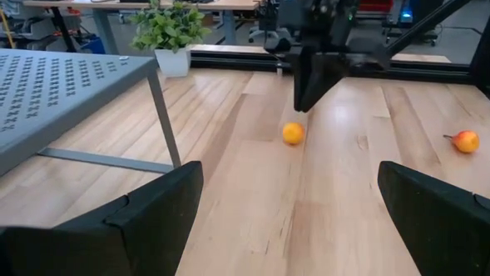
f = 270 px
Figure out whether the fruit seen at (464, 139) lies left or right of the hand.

right

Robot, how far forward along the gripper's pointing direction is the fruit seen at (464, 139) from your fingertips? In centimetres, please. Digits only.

24.9

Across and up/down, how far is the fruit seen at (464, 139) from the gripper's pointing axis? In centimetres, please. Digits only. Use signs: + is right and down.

26.2, 8.6

